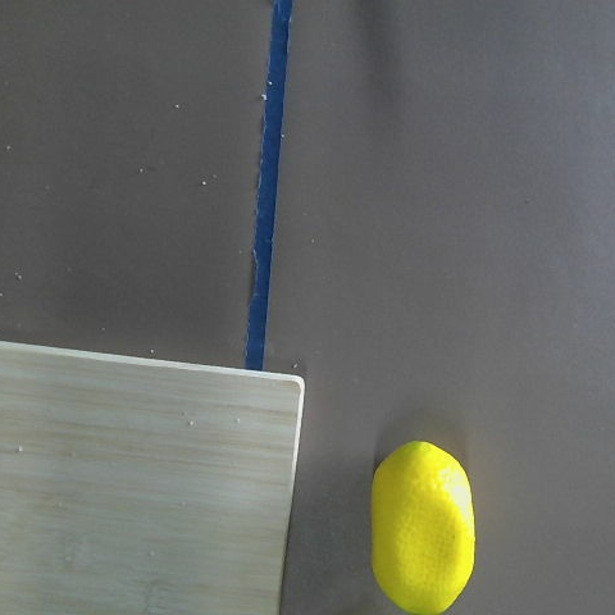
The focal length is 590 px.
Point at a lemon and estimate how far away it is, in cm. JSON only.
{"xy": [422, 490], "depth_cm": 29.1}
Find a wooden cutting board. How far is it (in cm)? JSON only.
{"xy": [133, 479], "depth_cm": 31.5}
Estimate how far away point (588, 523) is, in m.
0.337
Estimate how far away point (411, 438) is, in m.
0.332
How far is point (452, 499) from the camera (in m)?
0.292
